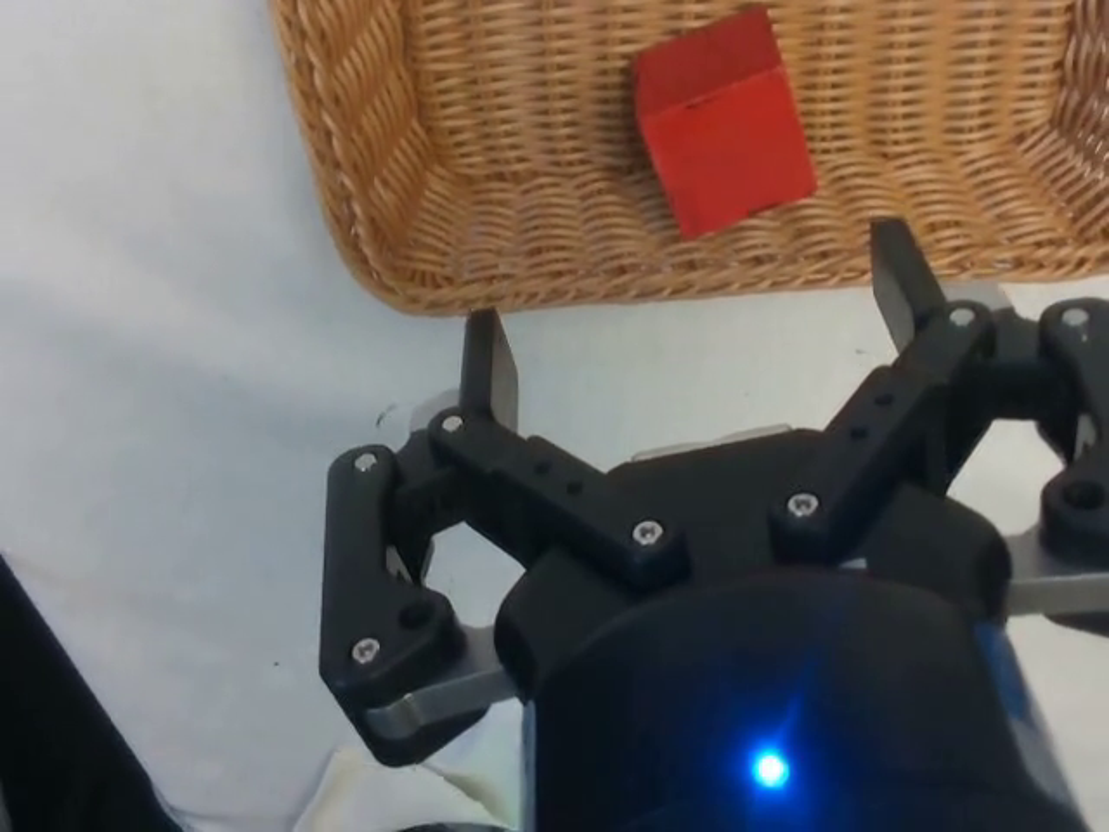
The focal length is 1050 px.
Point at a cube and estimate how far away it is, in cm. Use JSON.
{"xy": [718, 120], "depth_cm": 34.5}
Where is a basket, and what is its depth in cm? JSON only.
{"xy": [487, 181], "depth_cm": 42.0}
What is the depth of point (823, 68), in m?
0.39
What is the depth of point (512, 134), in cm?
40.7
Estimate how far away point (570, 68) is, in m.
0.39
